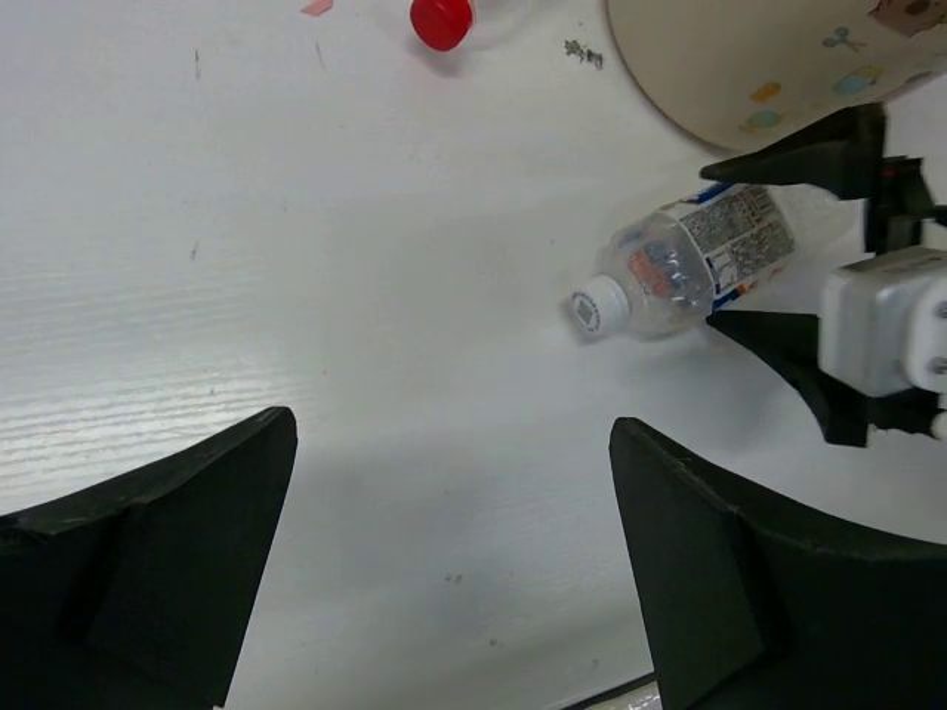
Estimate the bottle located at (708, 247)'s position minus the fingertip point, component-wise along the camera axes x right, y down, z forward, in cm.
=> (13.1, -7.7, 15.9)
